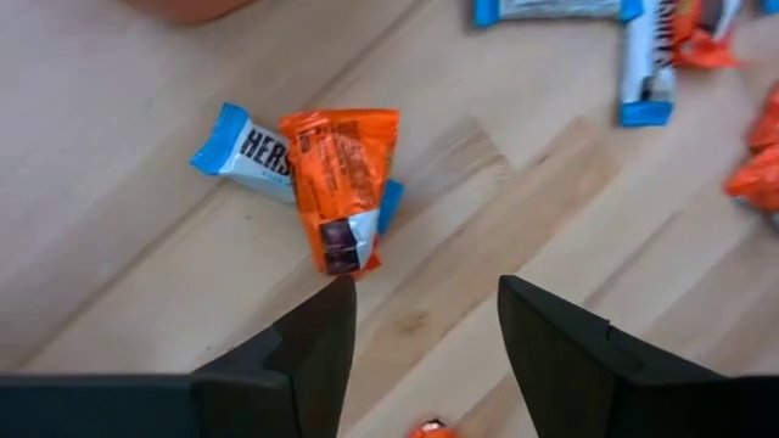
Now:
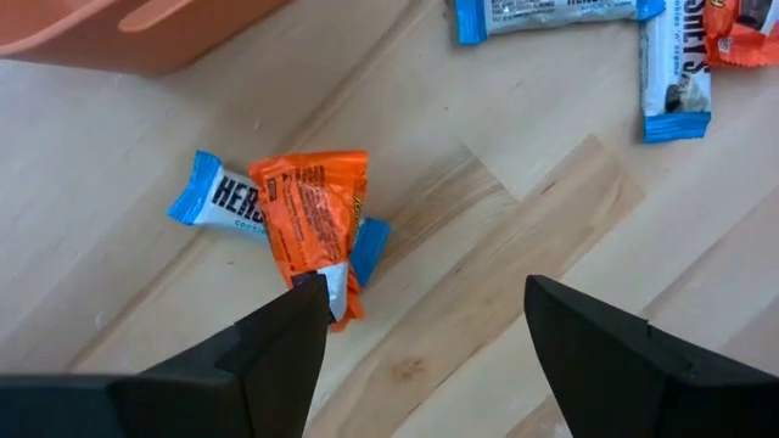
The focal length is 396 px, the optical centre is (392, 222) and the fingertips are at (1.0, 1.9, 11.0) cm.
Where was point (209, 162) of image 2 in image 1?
[237, 114]
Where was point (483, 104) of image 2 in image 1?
[490, 81]
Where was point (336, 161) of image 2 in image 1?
[369, 117]
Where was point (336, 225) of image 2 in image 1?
[371, 174]
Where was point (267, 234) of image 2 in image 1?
[293, 186]
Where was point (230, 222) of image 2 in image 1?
[257, 173]
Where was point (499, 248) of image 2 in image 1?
[498, 213]
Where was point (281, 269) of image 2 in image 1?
[306, 222]
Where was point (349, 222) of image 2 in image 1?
[383, 172]
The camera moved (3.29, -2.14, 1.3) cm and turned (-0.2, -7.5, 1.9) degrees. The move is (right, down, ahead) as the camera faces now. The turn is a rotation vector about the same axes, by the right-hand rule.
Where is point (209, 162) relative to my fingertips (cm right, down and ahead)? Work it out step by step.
Match in image 1: (237, 114)
Lens distortion: small
Without the rotation = (237, 114) rotated by (0.2, 7.5, -1.9) degrees = (291, 121)
Disparity in x = 291 - 209 = 82 px
Pixels from centre = 291 - 392 = -101 px
Depth = (focal length * move right - pixels from centre * move ahead) / disparity = (396 * 3.29 - (-101) * 1.3) / 82 = (1302.84 - (-131.3)) / 82 = 1434.14 / 82 = 17.5 cm
Right of the camera = (x - centre x) * depth / focal length = (209 - 392) * 17.5 / 396 = -8.1 cm
Down from the camera = (y - centre y) * depth / focal length = (162 - 222) * 17.5 / 396 = -2.7 cm
Offset = (right, down, depth) - fingertips = (-8.1, -2.7, 17.5) - (1.0, 1.9, 11.0) = (-9.1, -4.6, 6.5) cm
Is that point where the fingertips would close? no
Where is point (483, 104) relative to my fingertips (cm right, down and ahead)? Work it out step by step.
Match in image 1: (490, 81)
Lens distortion: small
Without the rotation = (490, 81) rotated by (0.2, 7.5, -1.9) degrees = (542, 69)
Disparity in x = 542 - 483 = 59 px
Pixels from centre = 542 - 392 = 150 px
Depth = (focal length * move right - pixels from centre * move ahead) / disparity = (396 * 3.29 - 150 * 1.3) / 59 = (1302.84 - 195) / 59 = 1107.84 / 59 = 18.8 cm
Right of the camera = (x - centre x) * depth / focal length = (483 - 392) * 18.8 / 396 = 4.3 cm
Down from the camera = (y - centre y) * depth / focal length = (104 - 222) * 18.8 / 396 = -5.6 cm
Offset = (right, down, depth) - fingertips = (4.3, -5.6, 18.8) - (1.0, 1.9, 11.0) = (3.3, -7.5, 7.8) cm
Is that point where the fingertips would close? no
